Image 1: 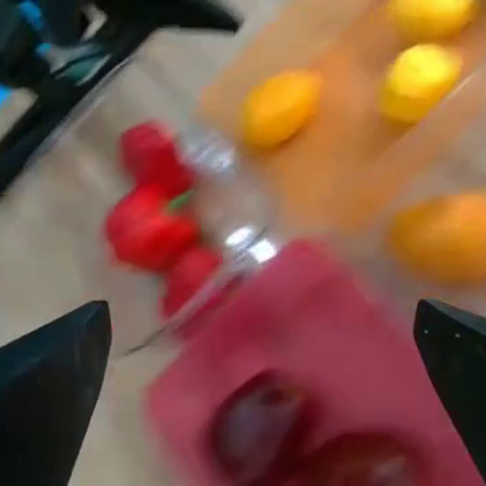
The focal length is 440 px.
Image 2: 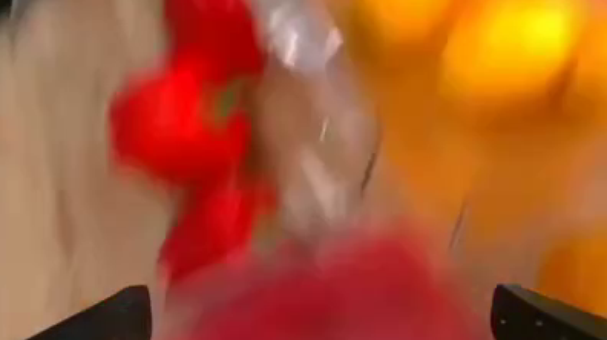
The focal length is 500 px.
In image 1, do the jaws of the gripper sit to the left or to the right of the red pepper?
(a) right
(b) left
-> (a) right
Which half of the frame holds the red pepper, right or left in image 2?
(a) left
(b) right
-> (a) left
